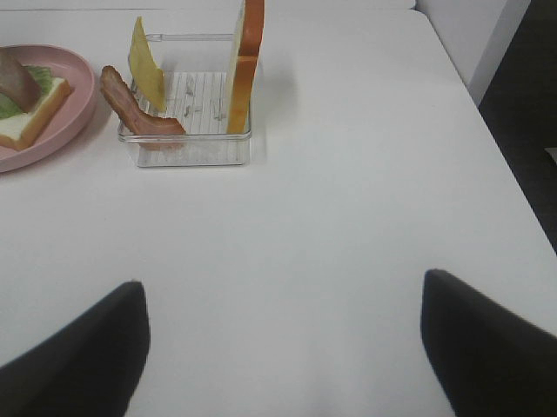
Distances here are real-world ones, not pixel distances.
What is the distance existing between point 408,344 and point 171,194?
263mm

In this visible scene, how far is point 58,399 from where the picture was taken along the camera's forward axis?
74 mm

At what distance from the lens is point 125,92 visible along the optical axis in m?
0.444

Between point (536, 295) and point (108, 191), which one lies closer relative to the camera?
point (536, 295)

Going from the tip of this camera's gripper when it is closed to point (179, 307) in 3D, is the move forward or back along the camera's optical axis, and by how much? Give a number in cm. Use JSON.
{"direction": "forward", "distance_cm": 24.8}

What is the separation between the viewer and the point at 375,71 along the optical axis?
590 mm

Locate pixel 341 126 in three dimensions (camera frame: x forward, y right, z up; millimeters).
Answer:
(520, 75, 80)

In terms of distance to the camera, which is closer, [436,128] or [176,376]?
[176,376]

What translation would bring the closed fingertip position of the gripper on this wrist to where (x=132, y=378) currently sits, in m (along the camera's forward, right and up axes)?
(-0.013, -0.036, -0.014)

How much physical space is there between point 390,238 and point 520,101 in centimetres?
167.5

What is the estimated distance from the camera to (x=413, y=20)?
67.5 cm

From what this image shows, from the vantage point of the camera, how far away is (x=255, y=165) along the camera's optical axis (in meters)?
0.475

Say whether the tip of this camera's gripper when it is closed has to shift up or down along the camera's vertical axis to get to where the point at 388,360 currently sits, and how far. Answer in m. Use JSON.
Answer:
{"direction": "down", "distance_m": 0.101}

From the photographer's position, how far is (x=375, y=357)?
0.345 meters

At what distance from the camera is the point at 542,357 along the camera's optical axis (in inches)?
2.96

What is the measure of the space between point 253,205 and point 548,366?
375mm

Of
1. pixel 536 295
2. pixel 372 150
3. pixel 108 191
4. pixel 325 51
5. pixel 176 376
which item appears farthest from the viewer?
pixel 325 51

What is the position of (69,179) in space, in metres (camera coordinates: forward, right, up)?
(0.456, -0.218, 0.014)

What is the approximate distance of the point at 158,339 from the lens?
35.1 cm

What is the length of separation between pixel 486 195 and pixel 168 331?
1.116 feet

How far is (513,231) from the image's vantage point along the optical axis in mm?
428

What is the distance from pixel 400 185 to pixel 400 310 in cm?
14.3

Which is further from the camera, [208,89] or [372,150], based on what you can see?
[208,89]

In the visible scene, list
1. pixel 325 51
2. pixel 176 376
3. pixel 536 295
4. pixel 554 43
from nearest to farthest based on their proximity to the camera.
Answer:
pixel 176 376, pixel 536 295, pixel 325 51, pixel 554 43

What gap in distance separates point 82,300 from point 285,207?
201 millimetres

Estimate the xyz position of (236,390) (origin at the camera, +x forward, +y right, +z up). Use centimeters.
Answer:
(32.8, -3.2, -14.8)

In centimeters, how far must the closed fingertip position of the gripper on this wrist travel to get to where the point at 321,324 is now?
25.5
